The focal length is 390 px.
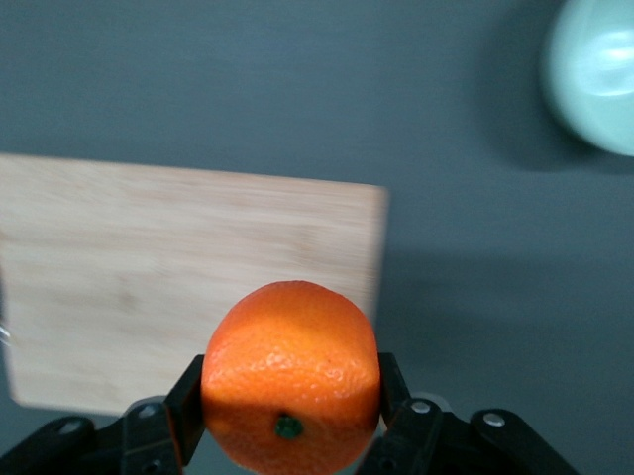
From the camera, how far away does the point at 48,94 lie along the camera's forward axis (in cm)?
30.7

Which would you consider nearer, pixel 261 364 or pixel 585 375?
pixel 261 364

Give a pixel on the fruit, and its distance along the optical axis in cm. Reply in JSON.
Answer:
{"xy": [291, 374], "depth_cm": 11.9}

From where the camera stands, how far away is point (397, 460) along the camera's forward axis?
0.275ft

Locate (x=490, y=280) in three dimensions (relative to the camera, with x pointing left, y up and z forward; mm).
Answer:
(-147, -34, 330)

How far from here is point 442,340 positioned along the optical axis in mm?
345

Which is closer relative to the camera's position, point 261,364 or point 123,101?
point 261,364

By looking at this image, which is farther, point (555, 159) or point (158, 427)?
point (555, 159)

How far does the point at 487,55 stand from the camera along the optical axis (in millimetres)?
287

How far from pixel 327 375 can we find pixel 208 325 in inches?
9.56

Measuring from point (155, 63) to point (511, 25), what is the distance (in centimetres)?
27.2

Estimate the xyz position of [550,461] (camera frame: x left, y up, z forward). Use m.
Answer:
(-0.053, -0.051, 0.088)

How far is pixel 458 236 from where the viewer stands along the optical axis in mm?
322

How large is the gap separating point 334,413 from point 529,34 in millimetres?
304

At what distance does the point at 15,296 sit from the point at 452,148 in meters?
0.400

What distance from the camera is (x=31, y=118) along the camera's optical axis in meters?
0.312

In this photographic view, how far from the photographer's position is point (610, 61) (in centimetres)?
28.1

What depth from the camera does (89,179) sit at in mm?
311
